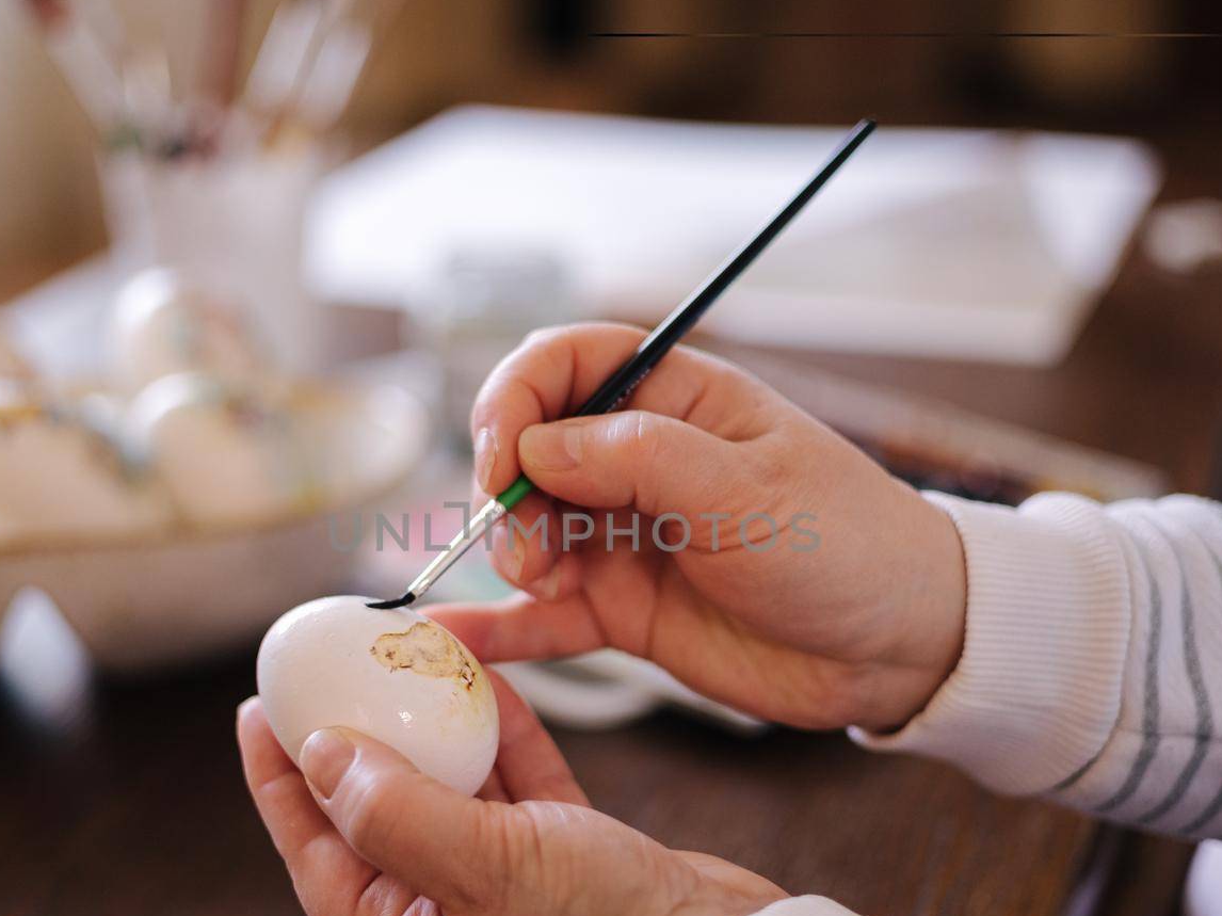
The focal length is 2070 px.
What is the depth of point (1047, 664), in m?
0.418
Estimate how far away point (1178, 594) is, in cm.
41.9
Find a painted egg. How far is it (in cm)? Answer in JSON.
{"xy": [33, 470], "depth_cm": 46.7}
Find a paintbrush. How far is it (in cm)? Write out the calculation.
Location: (639, 363)
Endpoints: (390, 609), (871, 124)
Size in the image = sqrt((871 - 390)^2 + (609 - 124)^2) = 683 px
True size ≈ 13.6 cm
Depth = focal length * true size / size in the image = 2070 * 13.6 / 683 = 41.2 cm
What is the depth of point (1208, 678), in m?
0.414
